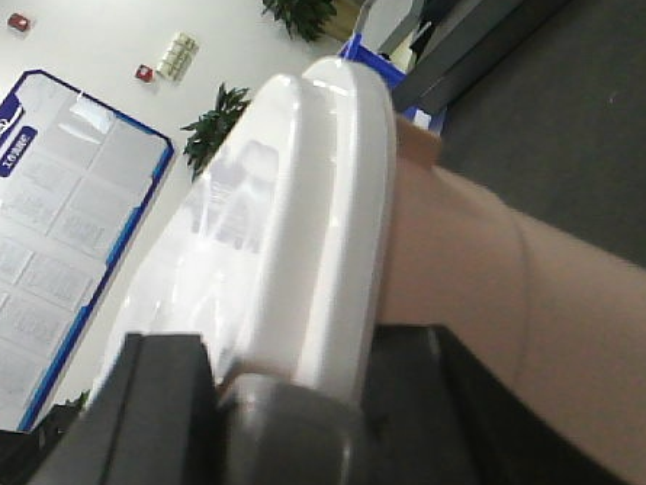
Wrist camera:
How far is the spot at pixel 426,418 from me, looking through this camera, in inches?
Roughly 3.5 in.
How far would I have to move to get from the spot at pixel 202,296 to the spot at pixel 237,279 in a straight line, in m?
It's about 0.019 m.
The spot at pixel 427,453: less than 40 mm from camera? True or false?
False
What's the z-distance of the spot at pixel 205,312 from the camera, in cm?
The camera is 12.6 cm from the spot at pixel 205,312.
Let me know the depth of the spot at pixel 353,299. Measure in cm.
Depth: 10.5 cm.
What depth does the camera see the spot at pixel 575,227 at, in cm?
It's 64.0 cm away.
